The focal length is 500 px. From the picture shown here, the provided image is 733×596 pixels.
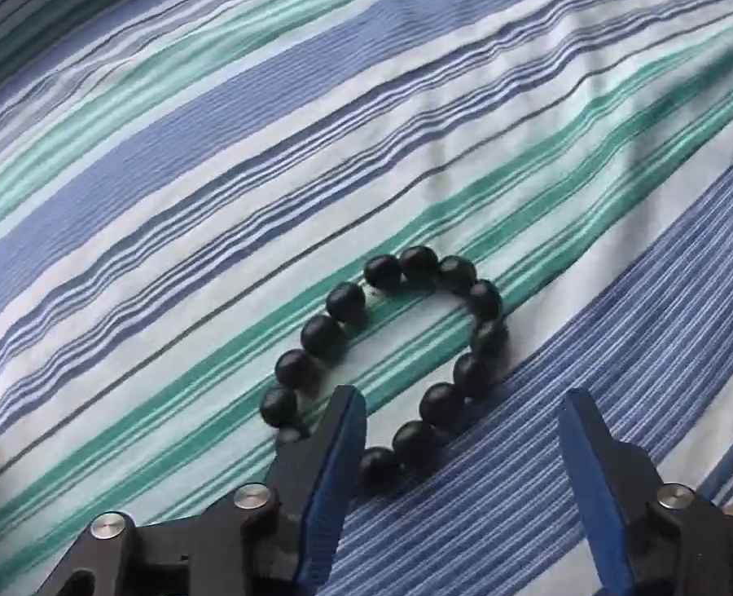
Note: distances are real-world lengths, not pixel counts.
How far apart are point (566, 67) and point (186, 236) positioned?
0.179 metres

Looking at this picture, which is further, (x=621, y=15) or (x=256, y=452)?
(x=621, y=15)

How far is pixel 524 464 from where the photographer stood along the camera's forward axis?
0.423 feet

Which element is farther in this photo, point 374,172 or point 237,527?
point 374,172

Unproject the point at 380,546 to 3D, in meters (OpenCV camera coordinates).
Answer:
(0.002, 0.067, 0.126)

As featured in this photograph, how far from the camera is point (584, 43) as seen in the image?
205 millimetres

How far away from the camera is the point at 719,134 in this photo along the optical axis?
0.555ft

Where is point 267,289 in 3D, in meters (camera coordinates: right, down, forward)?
(-0.034, -0.003, 0.170)

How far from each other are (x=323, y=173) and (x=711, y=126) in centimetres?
16.7

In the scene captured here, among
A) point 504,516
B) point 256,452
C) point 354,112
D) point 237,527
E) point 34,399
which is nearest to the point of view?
point 237,527

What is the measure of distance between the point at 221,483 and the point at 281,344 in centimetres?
4.8

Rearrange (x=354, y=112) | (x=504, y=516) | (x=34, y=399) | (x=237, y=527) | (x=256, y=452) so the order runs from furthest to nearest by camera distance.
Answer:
1. (x=354, y=112)
2. (x=34, y=399)
3. (x=256, y=452)
4. (x=504, y=516)
5. (x=237, y=527)

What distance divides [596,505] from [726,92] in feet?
0.691

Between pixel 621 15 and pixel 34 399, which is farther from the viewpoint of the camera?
pixel 621 15

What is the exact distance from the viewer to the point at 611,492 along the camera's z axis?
0.247 feet

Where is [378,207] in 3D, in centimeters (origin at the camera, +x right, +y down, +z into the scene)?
(0.4, -3.2, 17.8)

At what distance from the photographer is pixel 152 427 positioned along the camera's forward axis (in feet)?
0.503

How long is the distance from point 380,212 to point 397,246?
1.6 centimetres

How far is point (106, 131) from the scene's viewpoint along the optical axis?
0.234 meters

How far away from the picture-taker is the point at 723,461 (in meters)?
0.115

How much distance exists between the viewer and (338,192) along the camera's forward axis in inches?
7.27

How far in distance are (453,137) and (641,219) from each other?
7.9 cm

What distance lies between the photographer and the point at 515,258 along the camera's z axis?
15.9 centimetres
